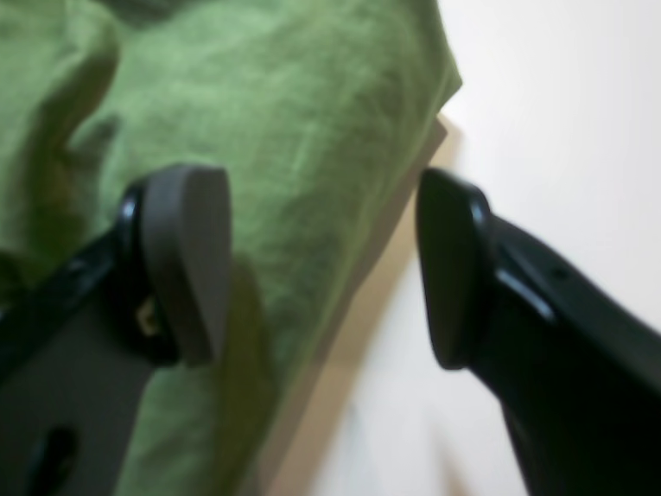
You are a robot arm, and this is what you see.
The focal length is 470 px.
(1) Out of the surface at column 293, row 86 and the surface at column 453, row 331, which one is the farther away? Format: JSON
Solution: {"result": "surface at column 293, row 86"}
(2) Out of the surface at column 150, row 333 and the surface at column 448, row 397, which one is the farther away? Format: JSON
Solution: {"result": "surface at column 448, row 397"}
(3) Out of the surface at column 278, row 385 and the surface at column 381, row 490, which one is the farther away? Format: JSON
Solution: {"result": "surface at column 381, row 490"}
